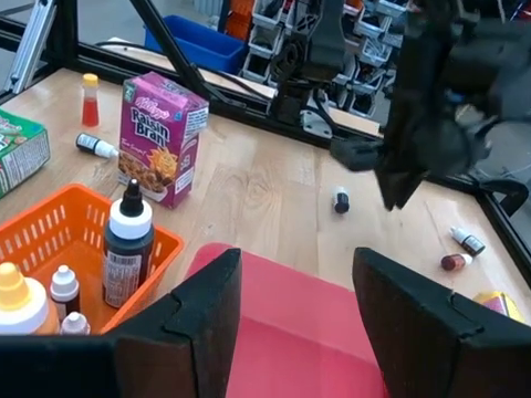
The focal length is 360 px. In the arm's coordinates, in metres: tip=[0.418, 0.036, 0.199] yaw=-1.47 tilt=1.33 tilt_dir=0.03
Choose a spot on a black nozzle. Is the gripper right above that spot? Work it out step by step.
Black nozzle: at (131, 206)
Going straight down, the gripper lands: below the picture
Offset right in the picture ≈ -0.077 m
Offset up in the picture ≈ 0.109 m
Picture right, in the arm's axes = (cos(yaw), sin(yaw)) = (cos(-1.47), sin(-1.47)) = (0.101, -0.995)
Picture up, in the arm's axes = (-sin(yaw), cos(yaw)) = (0.995, 0.101)
Move = offset right × picture right + offset up × picture up = -0.077 × (0.101, -0.995) + 0.109 × (0.995, 0.101) = (0.101, 0.088) m
Goal = tip + move = (0.418, 0.036) + (0.101, 0.088) = (0.519, 0.124) m
Length of the move = √(0.101² + 0.088²) = 0.134 m
Lined up (within 0.02 m)? 0.134 ≥ 0.02, so no
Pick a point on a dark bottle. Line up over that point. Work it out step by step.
Dark bottle: at (128, 228)
Going straight down, the gripper lands: below the picture
Offset right in the picture ≈ -0.076 m
Offset up in the picture ≈ 0.103 m
Picture right, in the arm's axes = (cos(yaw), sin(yaw)) = (cos(-1.47), sin(-1.47)) = (0.101, -0.995)
Picture up, in the arm's axes = (-sin(yaw), cos(yaw)) = (0.995, 0.101)
Move = offset right × picture right + offset up × picture up = -0.076 × (0.101, -0.995) + 0.103 × (0.995, 0.101) = (0.095, 0.086) m
Goal = tip + move = (0.418, 0.036) + (0.095, 0.086) = (0.513, 0.122) m
Length of the move = √(0.095² + 0.086²) = 0.128 m
Already lined up (within 0.02 m)? 0.128 ≥ 0.02, so no
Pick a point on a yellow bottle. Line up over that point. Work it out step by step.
Yellow bottle: at (18, 309)
Going straight down, the gripper lands: below the picture
Offset right in the picture ≈ -0.107 m
Offset up in the picture ≈ 0.030 m
Picture right, in the arm's axes = (cos(yaw), sin(yaw)) = (cos(-1.47), sin(-1.47)) = (0.101, -0.995)
Picture up, in the arm's axes = (-sin(yaw), cos(yaw)) = (0.995, 0.101)
Move = offset right × picture right + offset up × picture up = -0.107 × (0.101, -0.995) + 0.030 × (0.995, 0.101) = (0.019, 0.109) m
Goal = tip + move = (0.418, 0.036) + (0.019, 0.109) = (0.437, 0.145) m
Length of the move = √(0.019² + 0.109²) = 0.111 m
Already lined up (within 0.02 m)? 0.111 ≥ 0.02, so no
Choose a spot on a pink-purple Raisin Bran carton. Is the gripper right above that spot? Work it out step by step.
Pink-purple Raisin Bran carton: at (165, 111)
Going straight down, the gripper lands: below the picture
Offset right in the picture ≈ -0.085 m
Offset up in the picture ≈ 0.233 m
Picture right, in the arm's axes = (cos(yaw), sin(yaw)) = (cos(-1.47), sin(-1.47)) = (0.101, -0.995)
Picture up, in the arm's axes = (-sin(yaw), cos(yaw)) = (0.995, 0.101)
Move = offset right × picture right + offset up × picture up = -0.085 × (0.101, -0.995) + 0.233 × (0.995, 0.101) = (0.223, 0.108) m
Goal = tip + move = (0.418, 0.036) + (0.223, 0.108) = (0.641, 0.144) m
Length of the move = √(0.223² + 0.108²) = 0.248 m
Lined up (within 0.02 m)? 0.248 ≥ 0.02, so no
